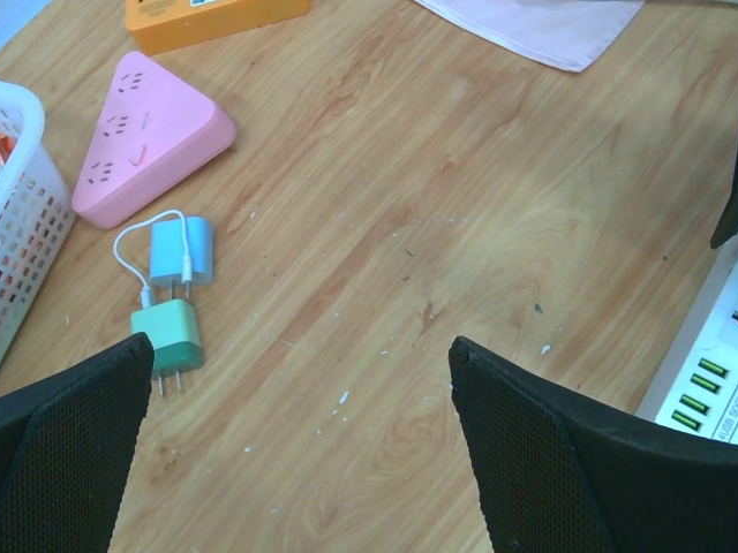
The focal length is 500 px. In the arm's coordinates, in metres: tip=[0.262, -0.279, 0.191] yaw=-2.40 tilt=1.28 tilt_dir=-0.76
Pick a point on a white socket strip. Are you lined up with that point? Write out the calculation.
White socket strip: at (710, 398)
Where the gripper would land if it went straight down: (366, 419)
Offset right in the image ≈ 0.175 m
Offset up in the image ≈ 0.004 m
Image right, in the arm's axes = (cos(yaw), sin(yaw)) = (cos(-2.40), sin(-2.40)) = (-0.737, -0.675)
Image up, in the arm's axes = (-sin(yaw), cos(yaw)) = (0.675, -0.737)
Move = offset right × image right + offset up × image up = 0.175 × (-0.737, -0.675) + 0.004 × (0.675, -0.737) = (-0.126, -0.121) m
Target = tip + move = (0.262, -0.279) + (-0.126, -0.121) = (0.136, -0.400) m
Length of the move = √((-0.126)² + (-0.121)²) = 0.175 m
Lined up (within 0.02 m)? 0.175 ≥ 0.02, so no
